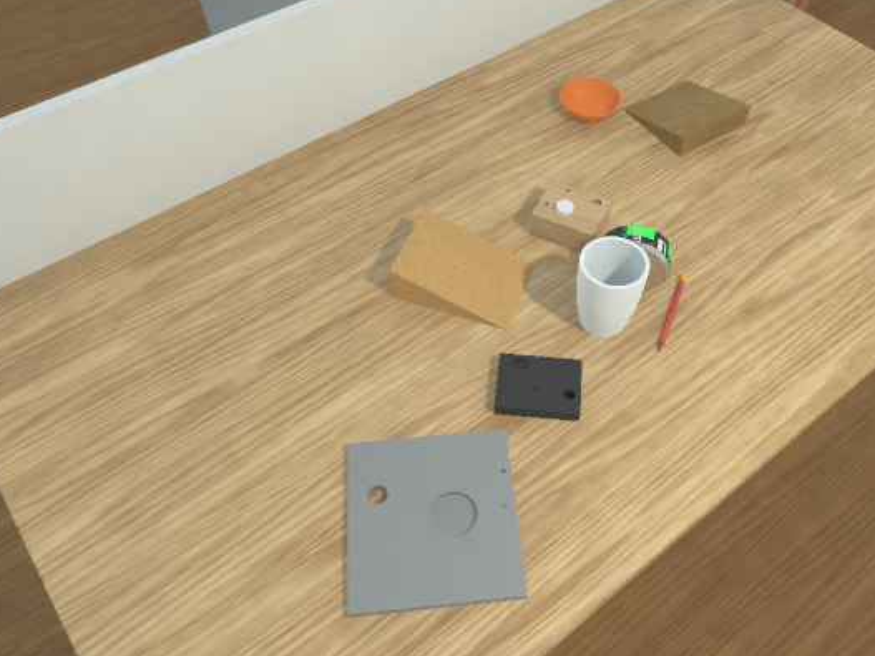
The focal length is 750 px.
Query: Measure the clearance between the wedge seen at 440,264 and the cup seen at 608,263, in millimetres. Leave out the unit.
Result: 70
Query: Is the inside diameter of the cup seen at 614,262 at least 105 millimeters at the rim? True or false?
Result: false
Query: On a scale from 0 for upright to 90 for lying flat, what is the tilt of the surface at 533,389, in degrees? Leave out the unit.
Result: 90
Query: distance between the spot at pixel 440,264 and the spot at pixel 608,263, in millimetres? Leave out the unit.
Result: 195
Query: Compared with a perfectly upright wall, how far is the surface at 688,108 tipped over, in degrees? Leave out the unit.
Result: 76
